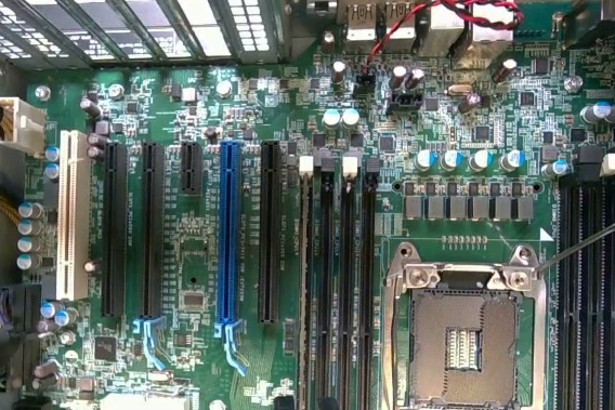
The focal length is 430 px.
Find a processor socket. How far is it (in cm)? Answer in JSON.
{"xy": [466, 342], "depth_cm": 20.8}
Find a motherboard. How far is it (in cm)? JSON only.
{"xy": [186, 255], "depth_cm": 22.3}
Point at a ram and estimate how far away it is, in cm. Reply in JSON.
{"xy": [302, 308], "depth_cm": 20.9}
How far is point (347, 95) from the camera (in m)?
0.215
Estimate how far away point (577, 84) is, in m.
0.203
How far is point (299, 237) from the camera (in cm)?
21.5
